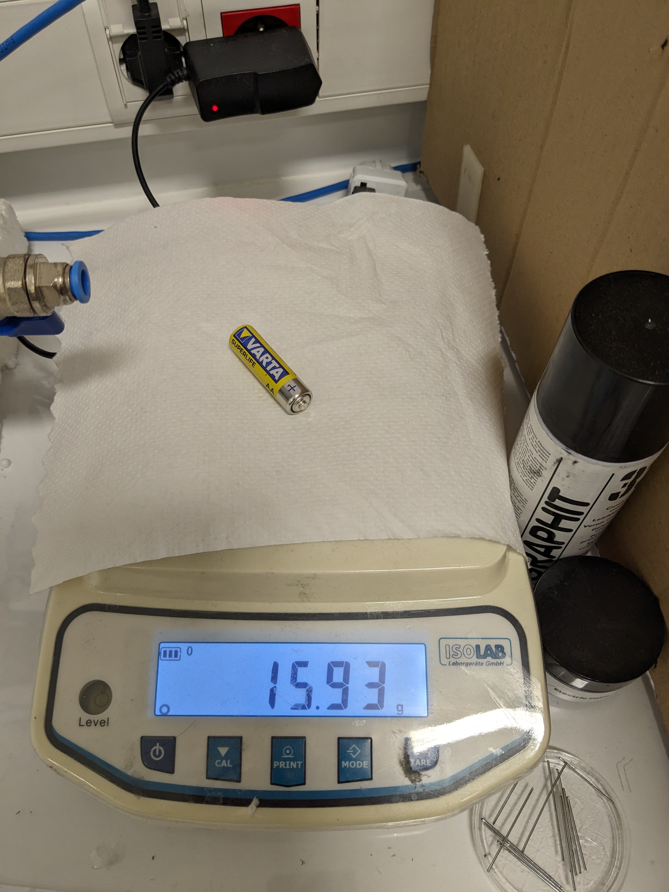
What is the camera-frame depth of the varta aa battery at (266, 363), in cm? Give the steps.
Edges: (235, 329), (305, 409)
True span parallel to the image plane ≈ 4.8 cm
Span in the image = √((305 - 235)² + (409 - 329)²) = 106 px
Focal length ≈ 690 px
Distance from the camera = focal length × true span / span in the image = 690 × 4.8 / 106 = 31.2 cm
